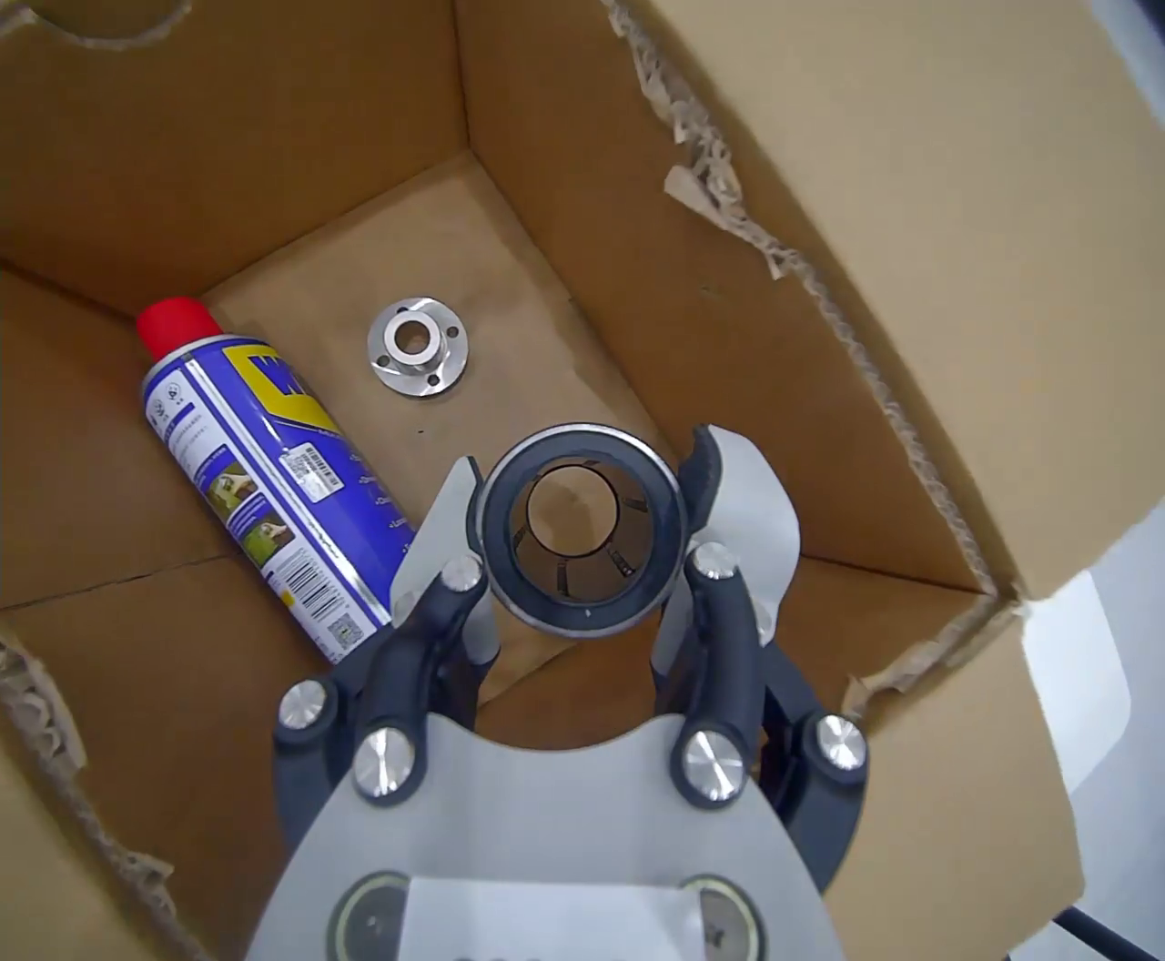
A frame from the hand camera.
Could a parallel gripper set to 2 cm close around the small metal flange? Reply YES or NO.
NO

Given the blue spray can and the open cardboard box, return the one closer to the camera.
The open cardboard box

Next, the distance between the open cardboard box located at (820, 227) and the dark metal sleeve located at (584, 531).
18.4 cm

